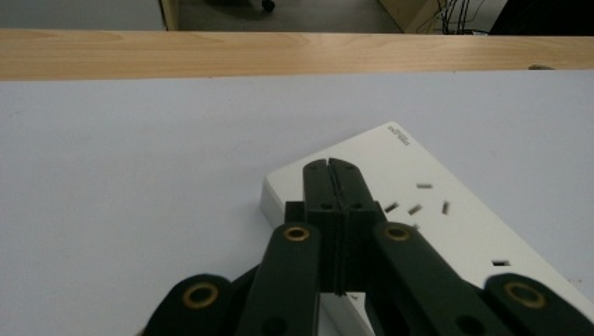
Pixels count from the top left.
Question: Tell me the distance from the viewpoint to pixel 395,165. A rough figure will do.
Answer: About 15 cm from the camera.

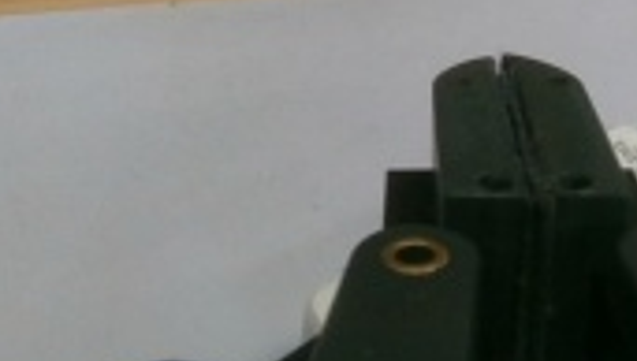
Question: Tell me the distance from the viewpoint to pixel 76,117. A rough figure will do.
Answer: About 21 cm from the camera.

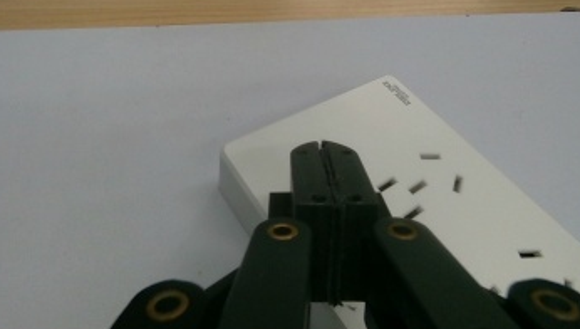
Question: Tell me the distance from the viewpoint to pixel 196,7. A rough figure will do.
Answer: About 25 cm from the camera.

